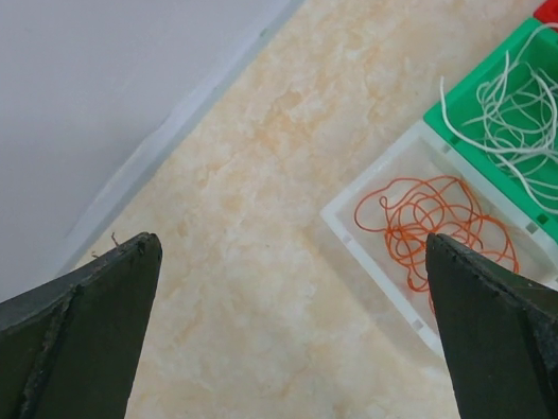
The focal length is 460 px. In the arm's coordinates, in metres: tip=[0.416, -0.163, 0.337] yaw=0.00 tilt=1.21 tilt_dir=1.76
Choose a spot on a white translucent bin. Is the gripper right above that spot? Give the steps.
White translucent bin: pixel (419, 157)
Spot straight below the gripper: (441, 294)
Error right in the picture ≈ 0.000 m
Error up in the picture ≈ 0.115 m
Picture right, in the arm's axes = (cos(yaw), sin(yaw)) = (cos(0.00), sin(0.00)) = (1.000, 0.000)
Picture up, in the arm's axes = (-sin(yaw), cos(yaw)) = (0.000, 1.000)
Move = error right × picture right + error up × picture up = 0.000 × (1.000, 0.000) + 0.115 × (0.000, 1.000) = (0.000, 0.115) m
Target = tip + move = (0.416, -0.163) + (0.000, 0.115) = (0.416, -0.048) m
Length of the move = √(0.000² + 0.115²) = 0.115 m
Lined up (within 0.02 m)? 0.115 ≥ 0.02, so no
